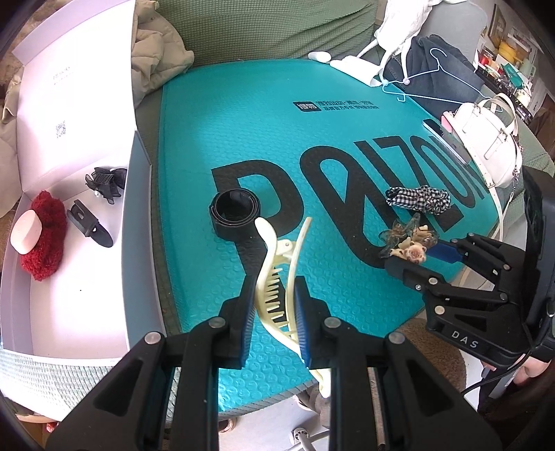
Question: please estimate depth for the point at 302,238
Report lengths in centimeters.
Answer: About 13.2 centimeters.

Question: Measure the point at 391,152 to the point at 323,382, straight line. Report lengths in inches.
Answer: Looks like 12.4 inches.

